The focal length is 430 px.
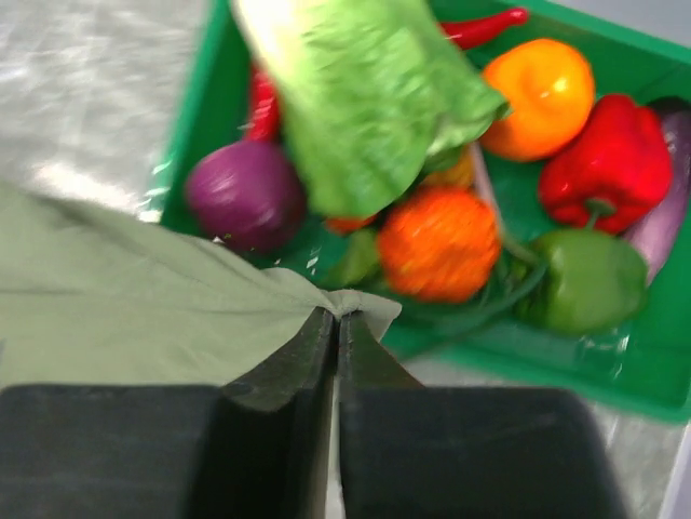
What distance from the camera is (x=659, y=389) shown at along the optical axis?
0.291 m

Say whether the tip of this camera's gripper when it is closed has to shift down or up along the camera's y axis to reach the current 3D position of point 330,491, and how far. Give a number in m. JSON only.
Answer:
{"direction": "down", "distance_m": 0.020}

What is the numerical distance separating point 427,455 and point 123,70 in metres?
0.365

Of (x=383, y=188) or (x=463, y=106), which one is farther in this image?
(x=383, y=188)

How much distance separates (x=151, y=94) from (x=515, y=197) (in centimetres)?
28.5

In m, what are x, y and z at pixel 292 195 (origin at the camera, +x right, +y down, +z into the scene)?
(-0.039, -0.039, 0.265)

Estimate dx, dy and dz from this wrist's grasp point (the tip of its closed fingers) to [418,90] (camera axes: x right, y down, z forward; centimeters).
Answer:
(3.7, -10.0, 5.8)

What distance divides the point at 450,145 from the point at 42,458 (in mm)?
216

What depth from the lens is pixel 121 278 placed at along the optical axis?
233 mm

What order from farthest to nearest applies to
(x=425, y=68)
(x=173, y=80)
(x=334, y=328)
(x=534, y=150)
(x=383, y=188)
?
1. (x=173, y=80)
2. (x=534, y=150)
3. (x=383, y=188)
4. (x=425, y=68)
5. (x=334, y=328)

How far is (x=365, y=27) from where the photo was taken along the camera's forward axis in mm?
214

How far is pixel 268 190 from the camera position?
0.833 ft

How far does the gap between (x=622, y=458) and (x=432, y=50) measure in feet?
1.094

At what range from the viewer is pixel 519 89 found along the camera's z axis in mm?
276

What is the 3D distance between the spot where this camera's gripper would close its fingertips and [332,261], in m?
0.167

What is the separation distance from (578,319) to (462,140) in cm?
13.5

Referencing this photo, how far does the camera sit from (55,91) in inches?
12.08

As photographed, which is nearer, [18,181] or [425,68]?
[425,68]

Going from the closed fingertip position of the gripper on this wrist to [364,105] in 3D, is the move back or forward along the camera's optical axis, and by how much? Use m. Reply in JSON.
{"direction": "forward", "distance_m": 0.067}

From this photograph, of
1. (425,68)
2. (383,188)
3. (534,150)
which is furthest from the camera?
(534,150)

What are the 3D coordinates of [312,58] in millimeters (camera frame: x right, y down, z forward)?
(-22, -104, 221)

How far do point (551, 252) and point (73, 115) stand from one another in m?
0.346

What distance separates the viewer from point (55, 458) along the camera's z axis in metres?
0.031

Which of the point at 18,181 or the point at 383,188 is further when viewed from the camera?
the point at 18,181

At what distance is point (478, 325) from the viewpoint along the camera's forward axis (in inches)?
11.07

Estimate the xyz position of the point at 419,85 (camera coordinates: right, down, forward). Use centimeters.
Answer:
(3.2, -8.4, 20.7)

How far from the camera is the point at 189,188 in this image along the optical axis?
259 millimetres
